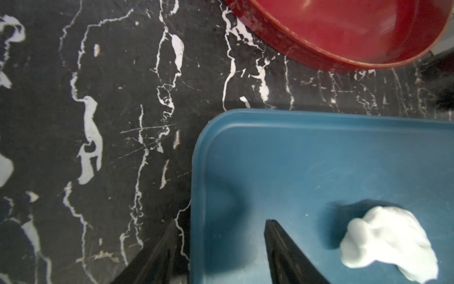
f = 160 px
to line up with the gripper, the dough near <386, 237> should go in the frame to the left.
The blue tray near <297, 168>, as compared with the dough, is found further to the left in the image.
Gripper direction (vertical, image) to get closer to the blue tray near <297, 168>: up.
Considering only the image's vertical axis, the way the blue tray near <297, 168> lies from the dough is up.
